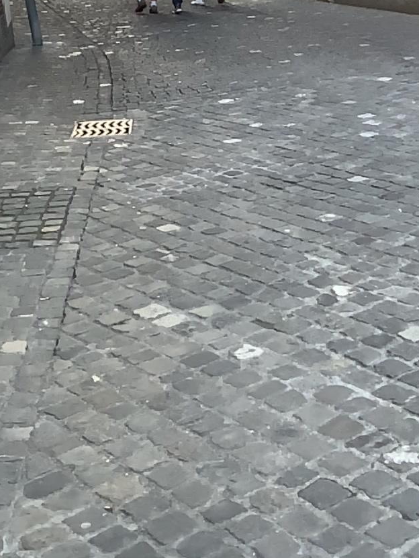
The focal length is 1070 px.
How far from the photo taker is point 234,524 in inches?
95.2

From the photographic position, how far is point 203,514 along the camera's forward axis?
2.47 m

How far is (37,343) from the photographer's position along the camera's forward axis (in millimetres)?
3468

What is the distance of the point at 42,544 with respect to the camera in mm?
2404

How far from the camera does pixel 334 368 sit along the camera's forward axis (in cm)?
314

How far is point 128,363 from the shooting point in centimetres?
328

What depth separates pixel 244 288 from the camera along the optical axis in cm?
381

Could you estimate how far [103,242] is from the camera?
4377 millimetres

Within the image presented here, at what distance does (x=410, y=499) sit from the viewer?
245 cm
